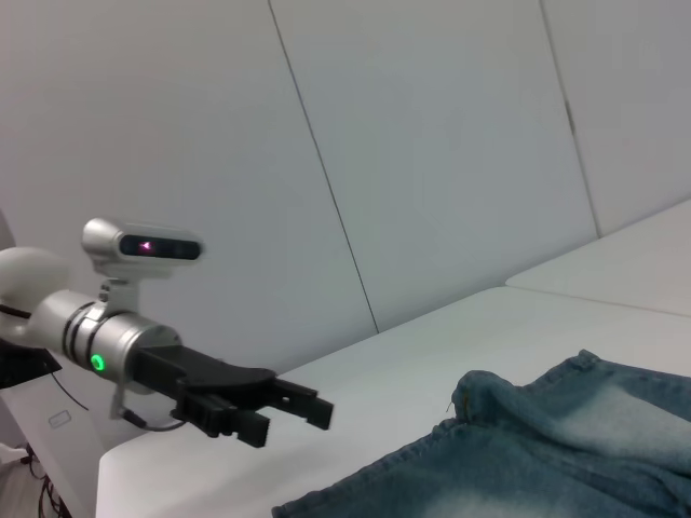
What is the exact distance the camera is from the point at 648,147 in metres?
1.037

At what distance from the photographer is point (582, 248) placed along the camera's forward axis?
1003 mm

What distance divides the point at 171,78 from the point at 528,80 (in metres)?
0.507

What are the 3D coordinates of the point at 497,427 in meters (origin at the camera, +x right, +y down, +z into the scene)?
(0.111, 0.127, 0.500)

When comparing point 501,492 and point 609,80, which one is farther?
point 609,80

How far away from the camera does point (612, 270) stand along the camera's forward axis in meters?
0.858

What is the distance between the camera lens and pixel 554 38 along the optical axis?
968 millimetres

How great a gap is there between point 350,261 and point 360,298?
0.055m

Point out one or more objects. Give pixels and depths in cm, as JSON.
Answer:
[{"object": "shorts", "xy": [540, 454], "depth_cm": 44.1}]

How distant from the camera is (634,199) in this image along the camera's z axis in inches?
40.95

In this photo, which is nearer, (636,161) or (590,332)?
(590,332)

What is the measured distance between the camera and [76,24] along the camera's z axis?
2.595 ft

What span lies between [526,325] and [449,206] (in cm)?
25.5

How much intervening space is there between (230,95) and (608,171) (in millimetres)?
585

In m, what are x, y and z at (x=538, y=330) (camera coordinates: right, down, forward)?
(0.207, 0.078, 0.730)

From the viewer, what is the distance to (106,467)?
2.458ft

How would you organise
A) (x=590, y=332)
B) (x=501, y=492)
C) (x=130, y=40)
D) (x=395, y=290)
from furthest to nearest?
1. (x=395, y=290)
2. (x=130, y=40)
3. (x=590, y=332)
4. (x=501, y=492)

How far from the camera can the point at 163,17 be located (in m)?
0.820
